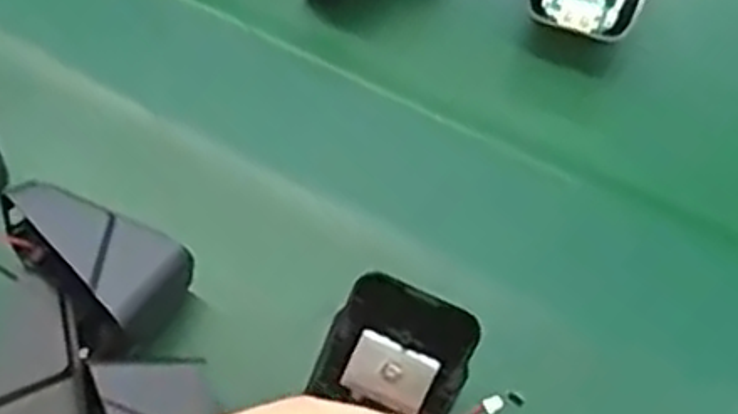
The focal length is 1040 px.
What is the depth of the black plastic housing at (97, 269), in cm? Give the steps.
Endpoints: (2, 196), (191, 283)
Actual span ≈ 7.2 cm
Span in pixels = sqrt((191 - 2)^2 + (283 - 196)^2) = 208 px
Distance from the camera = focal length * actual span / span in pixels = 1040 * 7.2 / 208 = 36.0 cm
